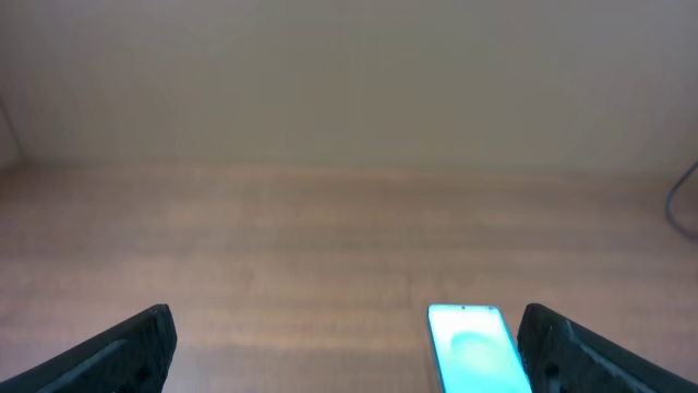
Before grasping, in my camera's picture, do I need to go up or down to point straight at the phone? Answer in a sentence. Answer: Go down to aim at the phone.
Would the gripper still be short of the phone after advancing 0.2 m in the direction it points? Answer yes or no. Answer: no
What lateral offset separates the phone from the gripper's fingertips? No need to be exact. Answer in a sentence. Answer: It comes to 0.10 m to the right.
